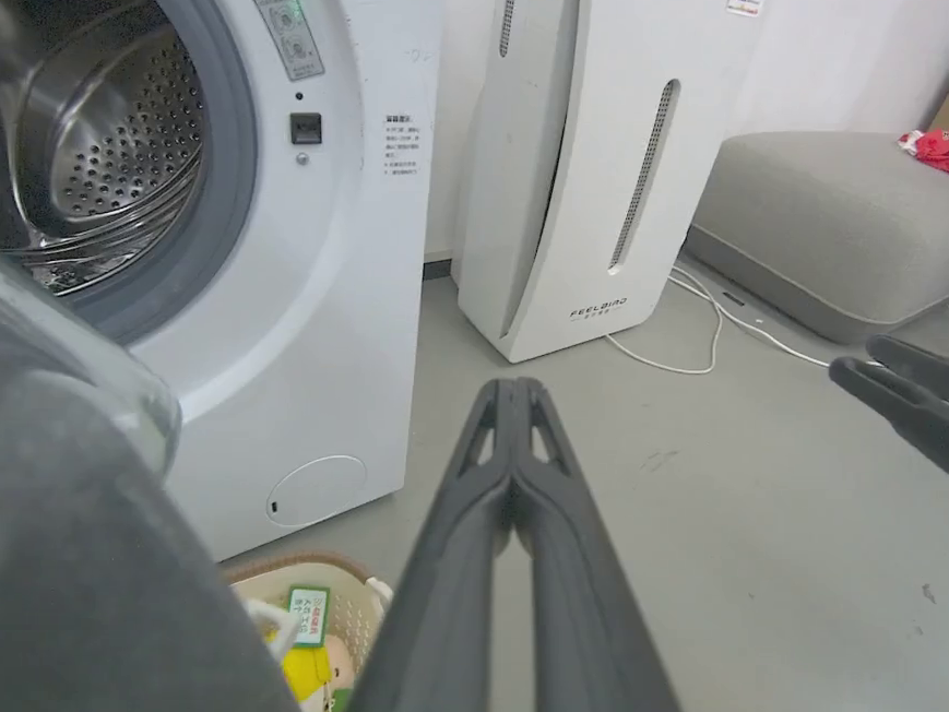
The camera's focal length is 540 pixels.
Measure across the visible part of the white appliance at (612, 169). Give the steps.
Real span ≈ 39.9 cm
Opposite edges: (471, 144), (703, 185)
Apparent span = √((703 − 471)² + (185 − 144)²) = 236 px
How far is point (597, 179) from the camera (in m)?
0.787
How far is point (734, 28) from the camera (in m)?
0.737
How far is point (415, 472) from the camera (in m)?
0.761
